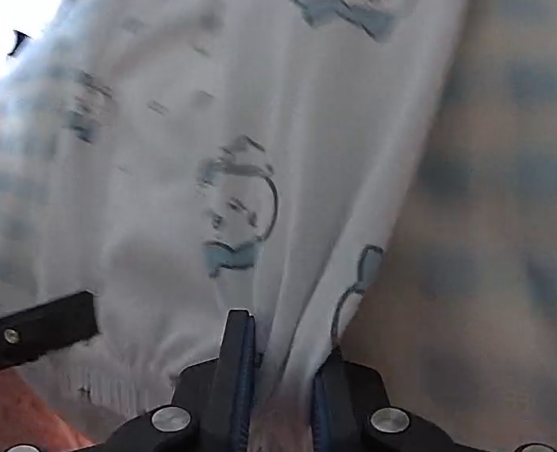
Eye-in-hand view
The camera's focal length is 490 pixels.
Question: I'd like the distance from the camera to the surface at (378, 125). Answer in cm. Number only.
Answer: 12.6

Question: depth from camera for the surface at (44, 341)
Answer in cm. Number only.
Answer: 16.0

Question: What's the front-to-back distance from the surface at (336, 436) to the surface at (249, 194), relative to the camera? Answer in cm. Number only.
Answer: 6.7

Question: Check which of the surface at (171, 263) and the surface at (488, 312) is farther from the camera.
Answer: surface at (171, 263)

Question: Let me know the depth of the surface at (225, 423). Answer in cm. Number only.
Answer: 8.3

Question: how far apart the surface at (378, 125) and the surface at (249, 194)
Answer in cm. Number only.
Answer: 4.5

